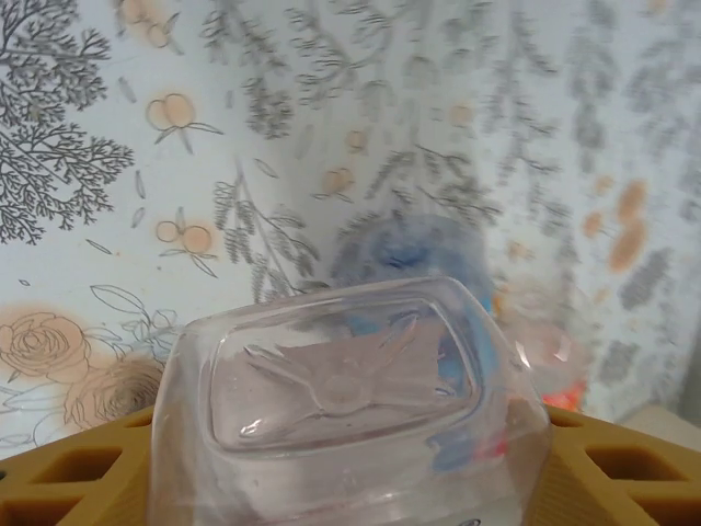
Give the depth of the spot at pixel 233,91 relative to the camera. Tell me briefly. The camera is 0.15 m from the spot at pixel 233,91.
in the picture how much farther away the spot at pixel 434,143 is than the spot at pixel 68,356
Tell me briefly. Around 0.04 m deeper.
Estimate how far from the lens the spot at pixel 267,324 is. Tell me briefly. 0.08 m from the camera.
